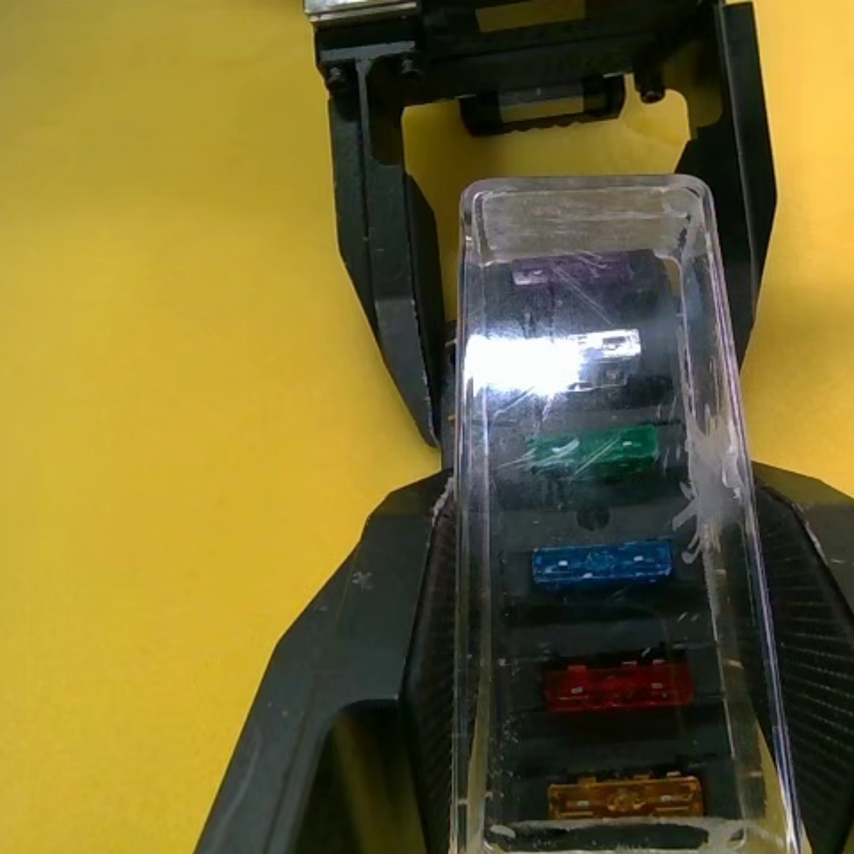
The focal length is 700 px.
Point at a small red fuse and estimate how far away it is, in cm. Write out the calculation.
Position in the image: (657, 684)
Opposite edges: (545, 689), (690, 683)
Apparent size = √((690 − 545)² + (689 − 683)²) = 145 px
Actual size ≈ 1.7 cm
Depth = focal length × actual size ÷ apparent size = 700 × 1.7 ÷ 145 = 8.2 cm
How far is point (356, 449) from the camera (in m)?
0.13
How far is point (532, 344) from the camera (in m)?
0.10
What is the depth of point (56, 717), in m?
0.12
